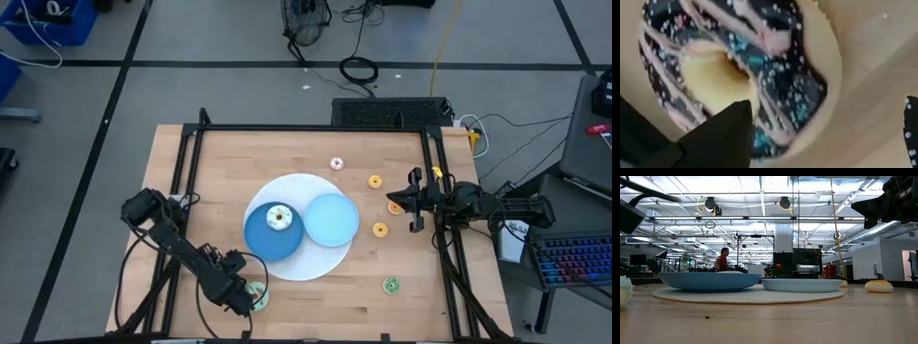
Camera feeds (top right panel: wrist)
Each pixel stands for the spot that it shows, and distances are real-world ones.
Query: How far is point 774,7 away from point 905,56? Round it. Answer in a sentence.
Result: I'd say 5 centimetres.
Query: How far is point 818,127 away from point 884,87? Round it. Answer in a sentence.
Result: I'd say 3 centimetres.
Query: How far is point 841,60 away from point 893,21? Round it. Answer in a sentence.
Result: I'd say 3 centimetres.
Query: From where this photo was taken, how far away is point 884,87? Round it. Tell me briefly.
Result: Depth: 14 centimetres.
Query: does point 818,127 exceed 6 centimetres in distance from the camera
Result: Yes
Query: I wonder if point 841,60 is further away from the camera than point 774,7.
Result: Yes
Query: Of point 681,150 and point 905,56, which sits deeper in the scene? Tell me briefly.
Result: Point 905,56, I'd say.
